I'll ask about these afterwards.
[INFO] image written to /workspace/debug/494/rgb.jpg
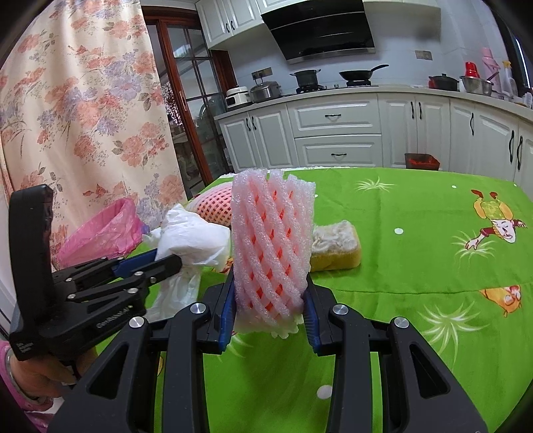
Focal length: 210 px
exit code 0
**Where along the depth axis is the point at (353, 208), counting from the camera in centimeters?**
28.3 centimetres

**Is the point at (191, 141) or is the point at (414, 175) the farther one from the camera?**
the point at (191, 141)

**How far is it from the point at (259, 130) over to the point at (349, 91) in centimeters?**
88.1 centimetres

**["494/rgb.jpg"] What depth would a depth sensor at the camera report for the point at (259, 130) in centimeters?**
175.3 centimetres

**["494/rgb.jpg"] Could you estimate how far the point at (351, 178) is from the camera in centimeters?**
36.1 centimetres

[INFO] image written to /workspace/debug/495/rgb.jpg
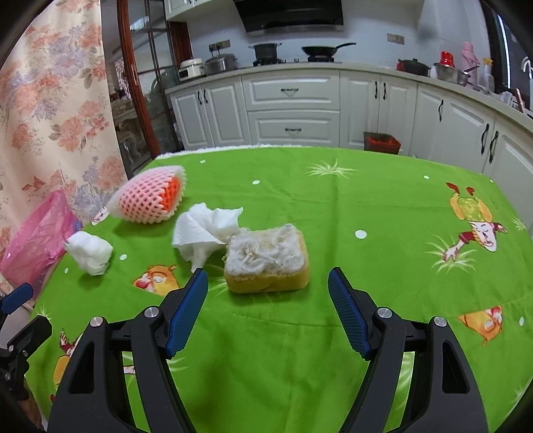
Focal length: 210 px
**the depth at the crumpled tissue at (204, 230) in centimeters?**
16.7 centimetres

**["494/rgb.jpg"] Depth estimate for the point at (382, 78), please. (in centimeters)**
135.5 centimetres

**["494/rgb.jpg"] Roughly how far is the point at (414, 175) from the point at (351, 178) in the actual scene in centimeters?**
13.2 centimetres

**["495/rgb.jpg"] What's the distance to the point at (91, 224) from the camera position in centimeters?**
27.7 centimetres

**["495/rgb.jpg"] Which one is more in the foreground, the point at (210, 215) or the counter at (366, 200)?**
the point at (210, 215)

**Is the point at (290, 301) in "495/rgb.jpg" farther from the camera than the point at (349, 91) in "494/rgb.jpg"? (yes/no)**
no

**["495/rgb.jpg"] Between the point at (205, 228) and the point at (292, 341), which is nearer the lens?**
the point at (292, 341)

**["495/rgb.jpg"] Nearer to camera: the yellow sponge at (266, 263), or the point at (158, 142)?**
the yellow sponge at (266, 263)

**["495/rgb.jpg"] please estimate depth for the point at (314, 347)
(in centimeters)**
11.9 centimetres

